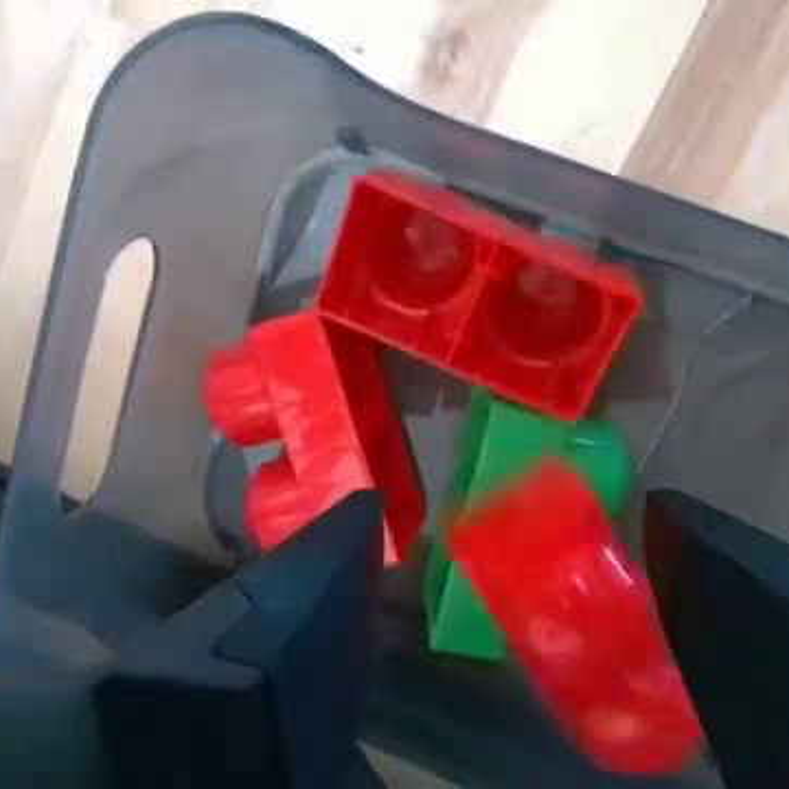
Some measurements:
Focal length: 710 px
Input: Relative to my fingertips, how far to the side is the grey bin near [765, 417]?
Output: Right 7.9 centimeters
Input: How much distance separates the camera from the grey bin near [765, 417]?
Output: 19.5 centimeters
